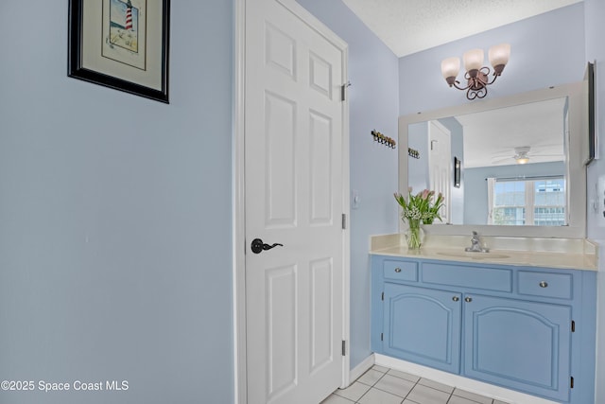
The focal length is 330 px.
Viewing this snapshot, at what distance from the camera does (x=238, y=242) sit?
1.40m

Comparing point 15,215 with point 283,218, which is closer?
point 15,215

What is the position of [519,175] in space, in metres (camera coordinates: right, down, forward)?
(1.58, -0.19, 2.40)

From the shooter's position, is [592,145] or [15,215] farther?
[592,145]

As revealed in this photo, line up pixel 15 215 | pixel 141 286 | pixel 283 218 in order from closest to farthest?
pixel 15 215 < pixel 141 286 < pixel 283 218

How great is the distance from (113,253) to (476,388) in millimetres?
2192

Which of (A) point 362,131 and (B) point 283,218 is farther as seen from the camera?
(A) point 362,131

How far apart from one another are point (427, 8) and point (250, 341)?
233cm

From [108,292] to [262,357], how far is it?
811mm

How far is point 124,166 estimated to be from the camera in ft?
3.39

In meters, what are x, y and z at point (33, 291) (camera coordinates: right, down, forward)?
(-0.69, 0.23, 0.85)

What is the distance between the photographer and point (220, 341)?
133cm

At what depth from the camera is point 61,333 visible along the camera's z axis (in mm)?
896

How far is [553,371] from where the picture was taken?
70.9 inches

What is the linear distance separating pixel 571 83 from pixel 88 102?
279 centimetres

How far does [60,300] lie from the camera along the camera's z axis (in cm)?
89

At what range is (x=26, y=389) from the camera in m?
0.84

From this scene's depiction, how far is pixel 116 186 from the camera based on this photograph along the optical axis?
1012 millimetres

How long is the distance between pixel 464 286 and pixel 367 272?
643mm

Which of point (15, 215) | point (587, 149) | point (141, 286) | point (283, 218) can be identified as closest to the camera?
point (15, 215)

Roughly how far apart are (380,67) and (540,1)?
1.08 meters

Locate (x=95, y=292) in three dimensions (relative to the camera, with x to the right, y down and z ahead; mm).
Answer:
(-605, 265, 961)

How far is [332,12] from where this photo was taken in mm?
2078
